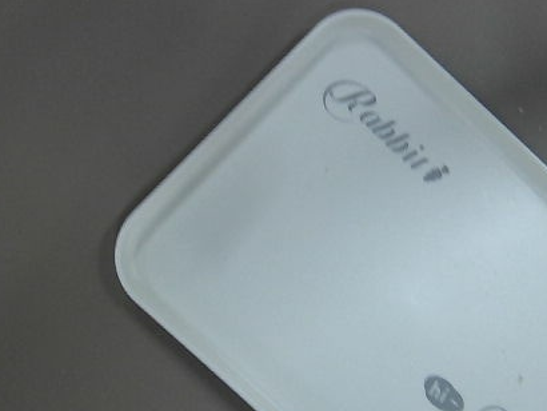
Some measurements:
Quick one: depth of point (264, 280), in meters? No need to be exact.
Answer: ~0.35 m
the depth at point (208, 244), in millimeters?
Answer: ~347 mm
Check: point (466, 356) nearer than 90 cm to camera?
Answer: yes
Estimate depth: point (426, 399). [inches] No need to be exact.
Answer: ~14 in
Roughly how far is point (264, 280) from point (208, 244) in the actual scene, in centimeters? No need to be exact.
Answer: ~4 cm
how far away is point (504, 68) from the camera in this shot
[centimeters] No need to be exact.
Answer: ~40 cm
